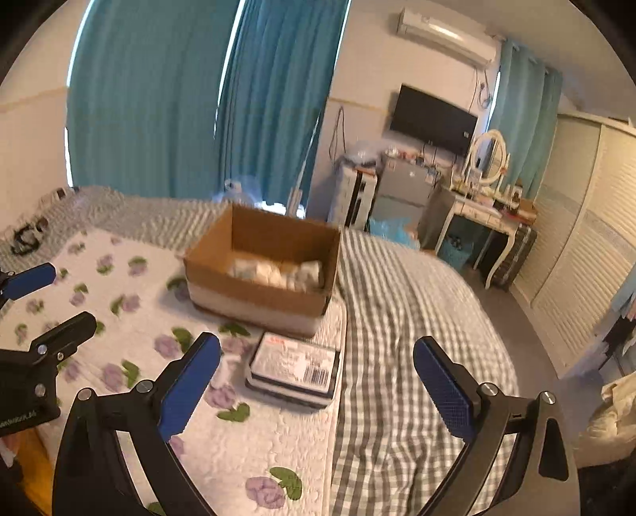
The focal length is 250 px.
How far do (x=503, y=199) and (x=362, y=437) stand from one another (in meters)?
2.23

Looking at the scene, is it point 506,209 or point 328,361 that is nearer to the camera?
point 328,361

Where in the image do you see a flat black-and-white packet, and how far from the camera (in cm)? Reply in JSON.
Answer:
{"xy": [294, 369], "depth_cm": 28.2}

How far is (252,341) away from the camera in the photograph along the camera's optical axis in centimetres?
35.1

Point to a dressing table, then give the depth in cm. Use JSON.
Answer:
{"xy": [481, 210], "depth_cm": 155.6}

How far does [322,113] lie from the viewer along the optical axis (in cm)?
177.4

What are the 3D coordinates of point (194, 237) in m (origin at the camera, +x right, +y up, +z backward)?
(-0.276, 0.065, -0.506)

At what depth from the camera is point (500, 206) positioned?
1.60 metres

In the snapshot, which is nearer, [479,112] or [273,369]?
[273,369]

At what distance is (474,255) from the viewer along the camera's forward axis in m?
2.11

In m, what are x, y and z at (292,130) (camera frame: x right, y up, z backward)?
(-0.211, 1.186, -1.898)

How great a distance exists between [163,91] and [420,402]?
1821mm

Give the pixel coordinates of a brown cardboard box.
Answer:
(262, 278)

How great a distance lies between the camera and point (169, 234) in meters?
0.50

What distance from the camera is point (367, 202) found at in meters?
1.70

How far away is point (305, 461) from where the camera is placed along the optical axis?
22.3 cm

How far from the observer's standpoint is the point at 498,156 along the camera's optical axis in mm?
1573

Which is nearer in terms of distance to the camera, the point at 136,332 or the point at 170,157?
the point at 136,332

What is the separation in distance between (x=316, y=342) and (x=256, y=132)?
2.09m

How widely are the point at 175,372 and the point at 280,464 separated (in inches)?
9.43
